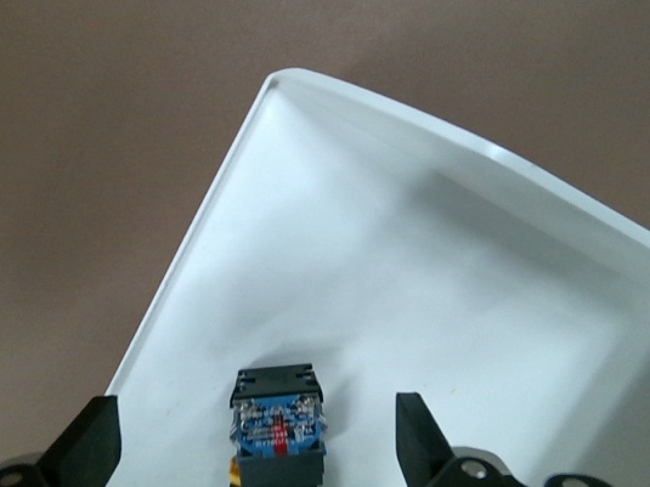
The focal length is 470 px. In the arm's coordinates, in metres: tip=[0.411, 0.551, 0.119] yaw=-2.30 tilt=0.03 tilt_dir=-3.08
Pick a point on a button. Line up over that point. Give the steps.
Button: pixel (278, 423)
Where the gripper would land: (259, 374)
Offset right in the image ≈ 0.007 m
Offset up in the image ≈ -0.014 m
Image right, in the arm's axes = (cos(yaw), sin(yaw)) = (cos(-2.30), sin(-2.30)) = (-0.666, -0.746)
Image up, in the arm's axes = (-sin(yaw), cos(yaw)) = (0.746, -0.666)
Move = offset right × image right + offset up × image up = 0.007 × (-0.666, -0.746) + (-0.014) × (0.746, -0.666) = (-0.015, 0.004) m
New position = tip + move = (0.411, 0.551) + (-0.015, 0.004) = (0.396, 0.555) m
Distance to move = √((-0.015)² + 0.004²) = 0.016 m
Lined up to begin with (within 0.02 m)? 0.016 < 0.02, so yes
